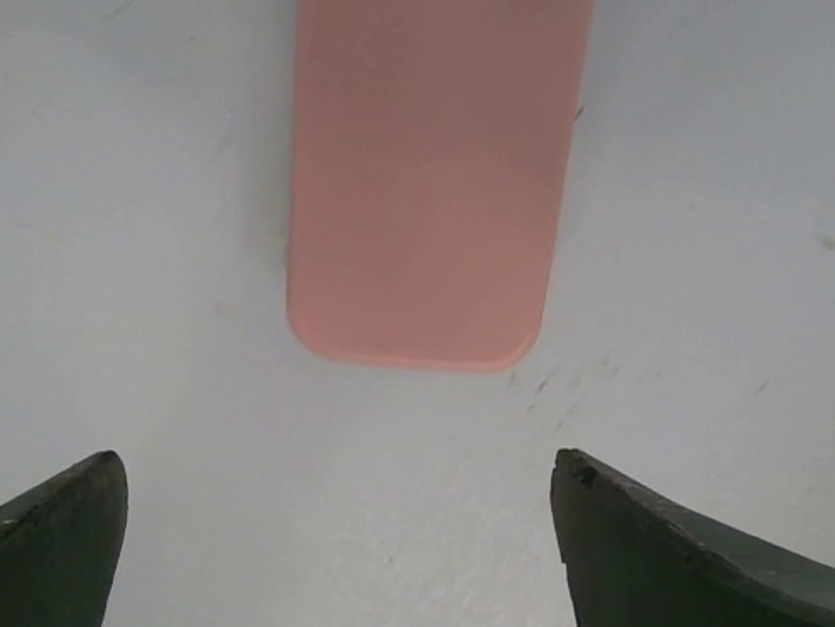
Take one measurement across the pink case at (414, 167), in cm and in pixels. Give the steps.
Real size ≈ 6.6 cm
Opposite edges: (294, 163), (564, 172)
Size in the image = sqrt((564 - 294)^2 + (172 - 163)^2) = 270 px
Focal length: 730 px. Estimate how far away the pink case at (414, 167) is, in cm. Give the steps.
Depth = focal length * real size / size in the image = 730 * 6.6 / 270 = 17.8 cm
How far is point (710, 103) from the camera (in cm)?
19.7
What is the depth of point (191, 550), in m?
0.262
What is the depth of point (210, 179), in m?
0.215
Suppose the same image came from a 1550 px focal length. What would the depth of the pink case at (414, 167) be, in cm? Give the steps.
Depth = focal length * real size / size in the image = 1550 * 6.6 / 270 = 37.9 cm
